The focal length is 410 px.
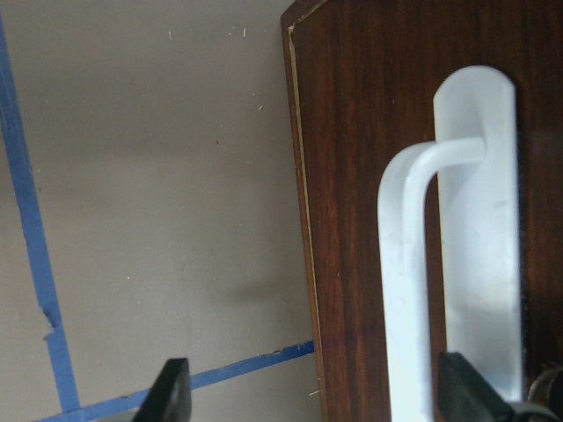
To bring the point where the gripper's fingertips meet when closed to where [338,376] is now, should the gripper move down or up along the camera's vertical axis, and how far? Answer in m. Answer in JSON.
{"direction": "down", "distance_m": 0.049}

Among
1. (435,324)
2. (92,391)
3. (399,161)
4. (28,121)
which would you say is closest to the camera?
(399,161)

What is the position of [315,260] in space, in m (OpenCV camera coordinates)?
(0.019, 0.035, 0.271)

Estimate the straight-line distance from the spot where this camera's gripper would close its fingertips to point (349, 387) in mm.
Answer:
108

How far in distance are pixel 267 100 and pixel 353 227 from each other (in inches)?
4.16

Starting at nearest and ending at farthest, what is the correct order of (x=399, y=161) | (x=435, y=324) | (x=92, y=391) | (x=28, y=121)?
1. (x=399, y=161)
2. (x=435, y=324)
3. (x=28, y=121)
4. (x=92, y=391)

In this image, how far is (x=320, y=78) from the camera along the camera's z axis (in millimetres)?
226

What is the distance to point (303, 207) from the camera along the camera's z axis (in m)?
0.275

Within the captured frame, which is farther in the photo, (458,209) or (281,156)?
(281,156)

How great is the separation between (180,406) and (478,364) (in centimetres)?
9.7

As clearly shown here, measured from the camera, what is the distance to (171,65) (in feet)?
0.791

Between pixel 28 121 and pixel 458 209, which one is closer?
pixel 458 209

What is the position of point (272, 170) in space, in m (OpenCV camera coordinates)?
(-0.010, -0.026, 0.272)

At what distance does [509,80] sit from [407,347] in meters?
0.085

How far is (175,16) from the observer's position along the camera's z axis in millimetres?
239

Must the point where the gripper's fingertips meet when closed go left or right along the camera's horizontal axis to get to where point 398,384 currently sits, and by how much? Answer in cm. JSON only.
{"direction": "right", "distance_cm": 2.7}

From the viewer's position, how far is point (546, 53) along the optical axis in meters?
0.105

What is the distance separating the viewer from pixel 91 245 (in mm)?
235

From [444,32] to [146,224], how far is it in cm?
18.9

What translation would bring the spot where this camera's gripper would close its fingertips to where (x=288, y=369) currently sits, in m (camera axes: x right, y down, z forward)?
(-0.009, 0.056, 0.134)

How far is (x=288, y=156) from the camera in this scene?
276 millimetres

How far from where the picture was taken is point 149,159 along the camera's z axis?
24.2 centimetres

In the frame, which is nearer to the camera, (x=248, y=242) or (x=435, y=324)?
(x=435, y=324)

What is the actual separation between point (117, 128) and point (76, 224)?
59 millimetres

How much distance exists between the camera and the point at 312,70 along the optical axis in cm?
23.4

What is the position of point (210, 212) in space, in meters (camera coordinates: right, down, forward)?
(-0.048, 0.002, 0.259)

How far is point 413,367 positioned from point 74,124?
0.686 feet
